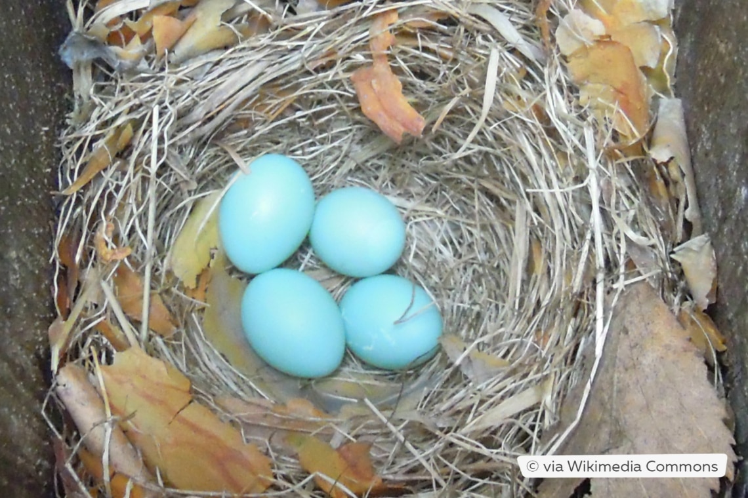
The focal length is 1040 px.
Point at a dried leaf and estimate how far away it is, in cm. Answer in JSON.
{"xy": [180, 429], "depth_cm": 17.4}
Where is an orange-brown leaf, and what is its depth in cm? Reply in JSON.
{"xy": [385, 85], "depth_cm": 18.9}
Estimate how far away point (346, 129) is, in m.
0.201
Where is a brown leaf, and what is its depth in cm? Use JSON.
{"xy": [234, 333], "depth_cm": 19.6}
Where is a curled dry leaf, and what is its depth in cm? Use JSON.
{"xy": [676, 155], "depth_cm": 17.5}
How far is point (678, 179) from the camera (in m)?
0.175
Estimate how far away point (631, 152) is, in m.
0.178
